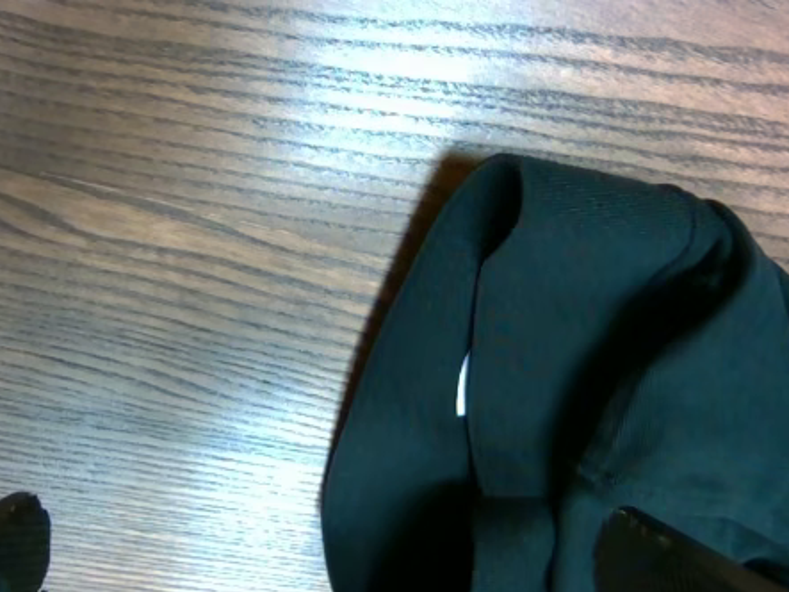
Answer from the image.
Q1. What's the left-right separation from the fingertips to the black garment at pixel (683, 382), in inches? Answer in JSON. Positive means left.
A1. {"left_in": -4.5}

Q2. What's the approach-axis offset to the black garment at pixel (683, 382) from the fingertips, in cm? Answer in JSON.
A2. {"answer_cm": 8.7}

